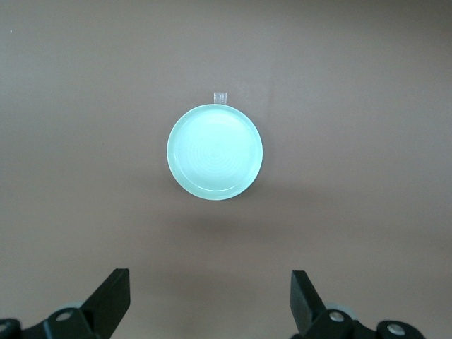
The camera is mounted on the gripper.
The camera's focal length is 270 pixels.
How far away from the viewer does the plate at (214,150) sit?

53.9 centimeters, roughly.

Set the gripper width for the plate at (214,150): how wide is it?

Something like 18.7 centimeters.

